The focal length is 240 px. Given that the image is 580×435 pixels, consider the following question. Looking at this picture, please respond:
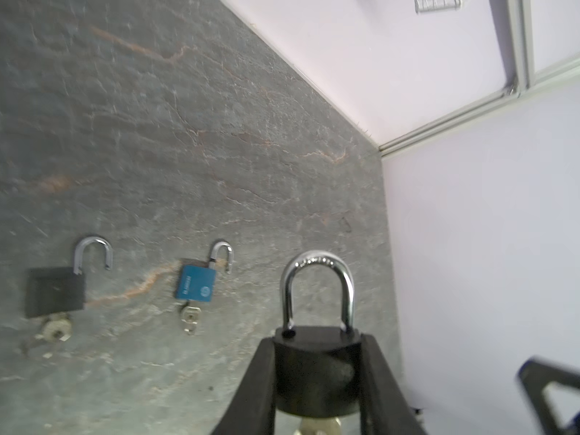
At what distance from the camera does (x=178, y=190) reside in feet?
1.011

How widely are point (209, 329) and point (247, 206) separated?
159 mm

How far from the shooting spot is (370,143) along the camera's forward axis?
743mm

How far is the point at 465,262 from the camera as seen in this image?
0.590m

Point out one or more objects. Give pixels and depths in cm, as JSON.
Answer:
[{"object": "shut padlock", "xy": [315, 371], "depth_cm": 8.1}, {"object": "black lock", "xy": [56, 291], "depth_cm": 21.4}]

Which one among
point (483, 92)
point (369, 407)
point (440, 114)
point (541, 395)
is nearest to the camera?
point (369, 407)

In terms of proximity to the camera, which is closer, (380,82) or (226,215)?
(226,215)

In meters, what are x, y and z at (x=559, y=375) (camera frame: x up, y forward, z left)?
(-0.081, 0.120, -0.147)

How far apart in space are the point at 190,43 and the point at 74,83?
0.546 ft

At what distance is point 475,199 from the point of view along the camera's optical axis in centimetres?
60.2

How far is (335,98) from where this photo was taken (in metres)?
0.640

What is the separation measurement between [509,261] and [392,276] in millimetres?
269

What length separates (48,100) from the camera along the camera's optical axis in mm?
246

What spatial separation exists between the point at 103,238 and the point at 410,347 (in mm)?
714

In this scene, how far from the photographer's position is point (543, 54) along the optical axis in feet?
1.607

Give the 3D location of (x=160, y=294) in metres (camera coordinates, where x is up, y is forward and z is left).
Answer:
(-0.075, 0.273, 0.134)

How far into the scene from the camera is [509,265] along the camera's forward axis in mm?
528

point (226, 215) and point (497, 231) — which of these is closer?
point (226, 215)
